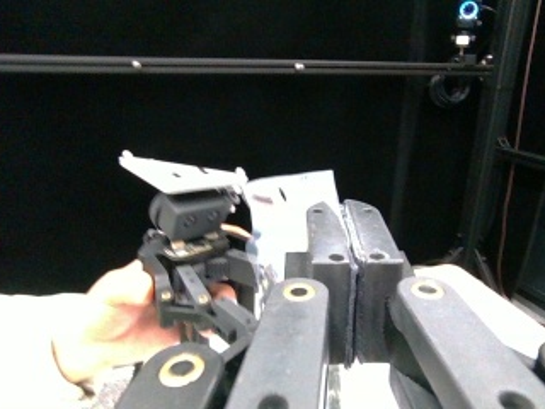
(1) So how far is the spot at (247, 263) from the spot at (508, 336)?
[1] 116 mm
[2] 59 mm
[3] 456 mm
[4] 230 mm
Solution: 3
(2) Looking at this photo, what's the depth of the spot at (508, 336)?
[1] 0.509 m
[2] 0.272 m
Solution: 1
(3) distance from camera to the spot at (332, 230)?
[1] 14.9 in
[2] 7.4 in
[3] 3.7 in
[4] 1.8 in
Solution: 3
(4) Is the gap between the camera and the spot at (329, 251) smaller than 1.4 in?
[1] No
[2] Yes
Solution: 1
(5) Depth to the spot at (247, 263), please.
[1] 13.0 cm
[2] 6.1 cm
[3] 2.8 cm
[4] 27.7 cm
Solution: 4
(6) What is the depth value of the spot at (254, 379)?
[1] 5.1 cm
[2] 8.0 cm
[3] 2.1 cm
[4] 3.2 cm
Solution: 1
